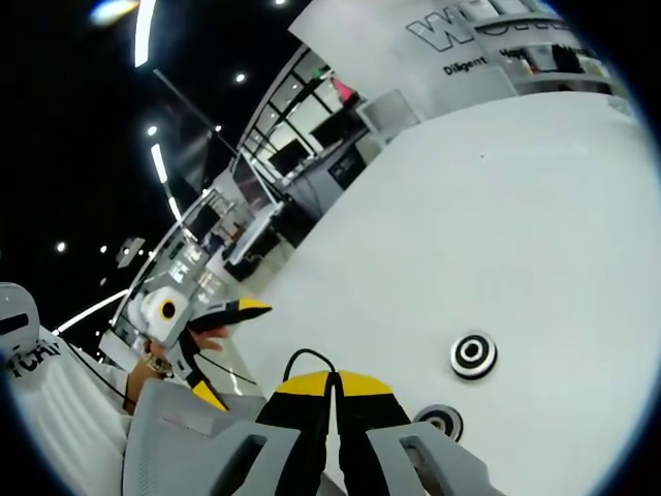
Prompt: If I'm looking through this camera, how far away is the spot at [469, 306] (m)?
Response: Roughly 0.194 m from the viewpoint.

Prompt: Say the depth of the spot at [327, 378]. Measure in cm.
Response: Looks like 9.0 cm.

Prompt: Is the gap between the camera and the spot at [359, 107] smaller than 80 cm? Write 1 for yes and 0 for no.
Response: 0

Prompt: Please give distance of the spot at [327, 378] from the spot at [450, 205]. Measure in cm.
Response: My estimate is 34.2 cm.

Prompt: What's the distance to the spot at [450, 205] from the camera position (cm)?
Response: It's roughly 32.1 cm from the lens.

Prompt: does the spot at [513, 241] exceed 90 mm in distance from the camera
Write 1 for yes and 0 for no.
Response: 1

